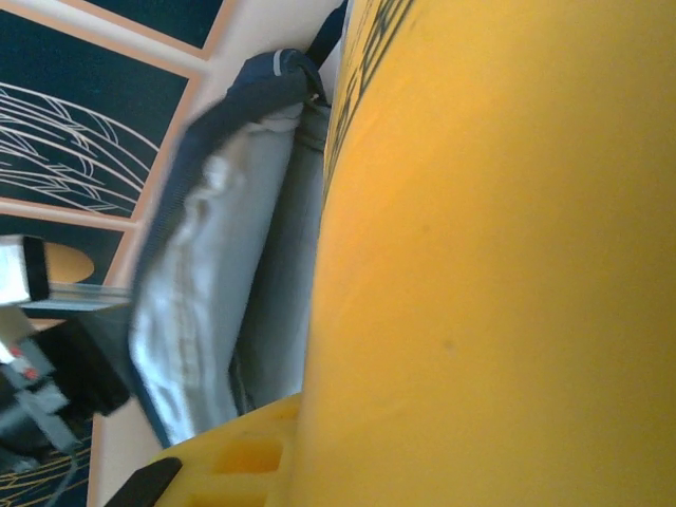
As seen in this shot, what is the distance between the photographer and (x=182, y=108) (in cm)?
52.4

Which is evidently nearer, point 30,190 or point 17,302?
point 17,302

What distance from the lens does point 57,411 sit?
0.763 ft

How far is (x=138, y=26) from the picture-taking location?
0.428 meters

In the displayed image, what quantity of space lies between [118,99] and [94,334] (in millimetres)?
358

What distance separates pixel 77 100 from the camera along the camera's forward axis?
0.488 meters

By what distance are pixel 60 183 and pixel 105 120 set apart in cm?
14.8

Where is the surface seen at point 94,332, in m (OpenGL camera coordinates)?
(-0.149, -0.045, -0.253)

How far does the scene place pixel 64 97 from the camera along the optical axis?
0.482 metres

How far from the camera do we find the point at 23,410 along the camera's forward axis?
234 mm

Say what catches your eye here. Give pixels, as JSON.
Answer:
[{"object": "yellow book", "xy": [508, 264]}]

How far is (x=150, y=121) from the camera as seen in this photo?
0.534m

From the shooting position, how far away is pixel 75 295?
836mm

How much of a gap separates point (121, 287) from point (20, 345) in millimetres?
724

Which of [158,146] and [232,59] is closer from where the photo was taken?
[232,59]

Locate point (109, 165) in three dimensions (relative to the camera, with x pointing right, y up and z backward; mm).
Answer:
(-323, 131, -585)

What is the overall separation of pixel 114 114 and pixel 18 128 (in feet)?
0.378

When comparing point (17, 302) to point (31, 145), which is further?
point (31, 145)
